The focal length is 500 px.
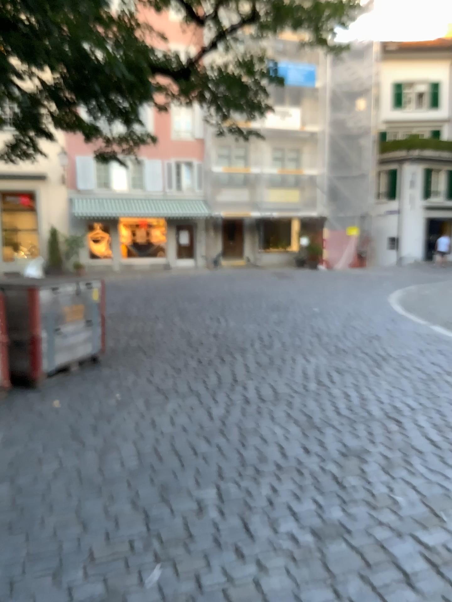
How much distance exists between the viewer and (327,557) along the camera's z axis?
2.22 meters

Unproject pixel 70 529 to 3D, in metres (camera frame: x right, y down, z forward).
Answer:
(-0.76, 1.15, 2.47)

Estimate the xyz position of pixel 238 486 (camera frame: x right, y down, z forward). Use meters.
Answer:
(0.07, 1.10, 2.89)

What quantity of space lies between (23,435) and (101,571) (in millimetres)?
1801

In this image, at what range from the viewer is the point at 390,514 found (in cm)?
257

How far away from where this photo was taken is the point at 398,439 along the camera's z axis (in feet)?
11.7

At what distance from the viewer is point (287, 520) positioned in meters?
2.53

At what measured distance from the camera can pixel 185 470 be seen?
10.2ft

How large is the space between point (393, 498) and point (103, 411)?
2.42 m

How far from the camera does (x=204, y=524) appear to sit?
2.50 m

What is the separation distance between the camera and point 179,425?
153 inches

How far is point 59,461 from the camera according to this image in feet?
10.7

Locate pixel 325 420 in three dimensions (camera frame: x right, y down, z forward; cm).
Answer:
(78, 99, 396)

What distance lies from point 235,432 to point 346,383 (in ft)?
5.46

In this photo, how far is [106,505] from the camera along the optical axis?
2701mm
